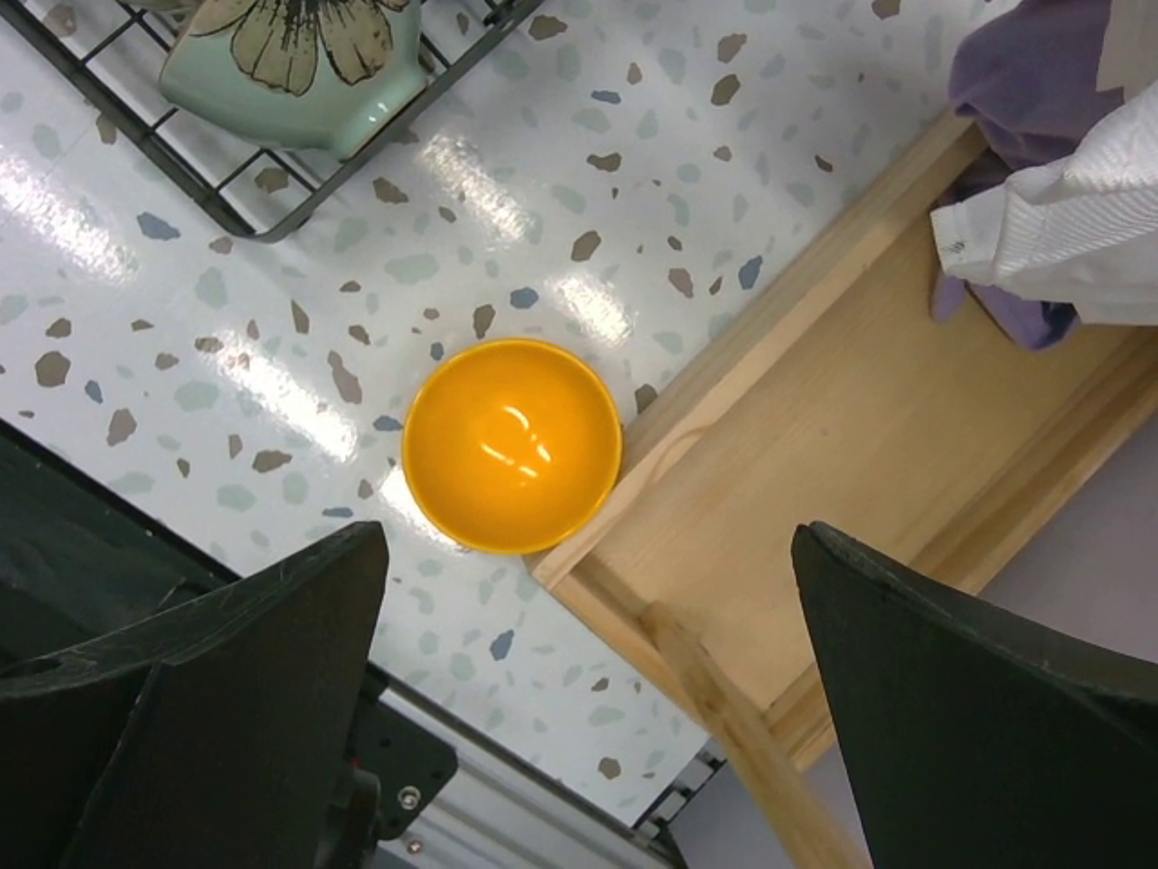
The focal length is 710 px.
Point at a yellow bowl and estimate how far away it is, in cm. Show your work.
Pixel: (512, 442)
Endpoints: (463, 543), (560, 349)
Size in pixels = sqrt((560 - 463)^2 + (543 - 349)^2) = 217 px
True size: about 11.0 cm
Depth = focal length * true size / size in pixels = 710 * 11.0 / 217 = 36.0 cm
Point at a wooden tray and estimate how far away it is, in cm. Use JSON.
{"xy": [865, 417], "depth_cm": 46.5}
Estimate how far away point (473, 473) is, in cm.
38.8
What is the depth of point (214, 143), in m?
0.348
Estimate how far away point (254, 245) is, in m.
0.362
